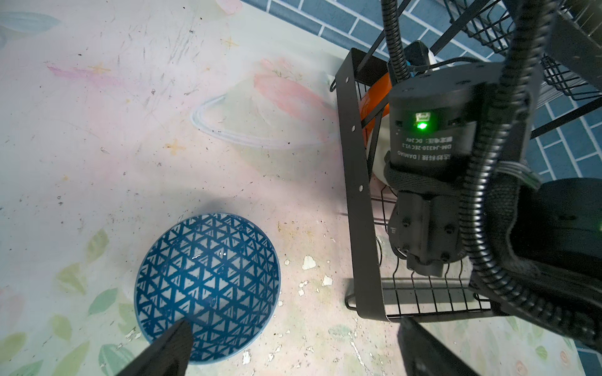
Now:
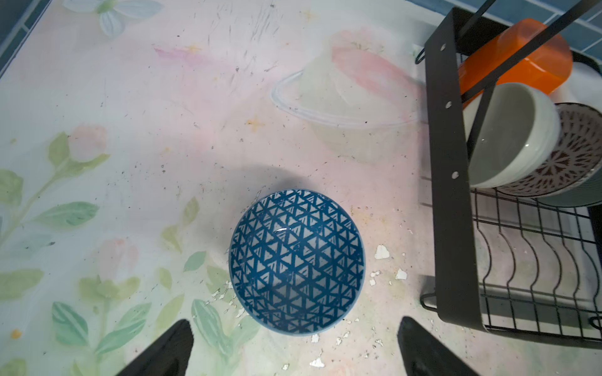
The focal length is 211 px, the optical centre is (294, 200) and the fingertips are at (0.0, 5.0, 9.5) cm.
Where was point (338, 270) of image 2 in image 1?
[260, 287]
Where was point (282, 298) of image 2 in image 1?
[203, 325]
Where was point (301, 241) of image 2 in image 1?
[225, 263]
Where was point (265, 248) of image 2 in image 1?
[184, 275]
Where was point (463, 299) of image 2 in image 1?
[372, 297]
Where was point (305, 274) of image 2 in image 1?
[229, 296]
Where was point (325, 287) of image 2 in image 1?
[249, 306]
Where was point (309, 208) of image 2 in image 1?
[229, 230]
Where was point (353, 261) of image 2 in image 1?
[271, 277]
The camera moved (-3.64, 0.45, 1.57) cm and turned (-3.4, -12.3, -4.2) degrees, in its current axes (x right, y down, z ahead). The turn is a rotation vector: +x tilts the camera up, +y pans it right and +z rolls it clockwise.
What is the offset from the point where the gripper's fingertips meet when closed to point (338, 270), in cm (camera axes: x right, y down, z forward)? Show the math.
In image 1: (260, 287)
Lens distortion: small
Without the rotation = (260, 287) rotated by (3.4, 12.3, 4.2) degrees = (300, 271)
Shift in x = 300 - 338 = -38 px
Pixels from centre = 300 - 294 = 6 px
Depth = (focal length · move right - pixels from centre · move ahead) / shift = (211 · (-3.64) - 6 · 1.57) / (-38) = (-768.04 - 9.42) / (-38) = -777.46 / (-38) = 20.5 cm
Right of the camera ≈ 4.3 cm
Down from the camera ≈ 6.2 cm
Offset = (right, down, depth) - fingertips = (4.3, 6.2, 20.5) - (0.0, 5.0, 9.5) = (4.3, 1.2, 11.0) cm
Between the fingers? no
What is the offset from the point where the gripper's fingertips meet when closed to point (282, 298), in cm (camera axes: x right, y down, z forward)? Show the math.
In image 1: (203, 325)
Lens distortion: small
Without the rotation = (203, 325) rotated by (3.4, 12.3, 4.2) degrees = (247, 296)
Shift in x = 247 - 282 = -35 px
Pixels from centre = 247 - 294 = -47 px
Depth = (focal length · move right - pixels from centre · move ahead) / shift = (211 · (-3.64) - (-47) · 1.57) / (-35) = (-768.04 - (-73.79)) / (-35) = -694.25 / (-35) = 19.8 cm
Right of the camera ≈ -1.1 cm
Down from the camera ≈ 8.5 cm
Offset = (right, down, depth) - fingertips = (-1.1, 8.5, 19.8) - (0.0, 5.0, 9.5) = (-1.1, 3.5, 10.3) cm
Between the fingers? no
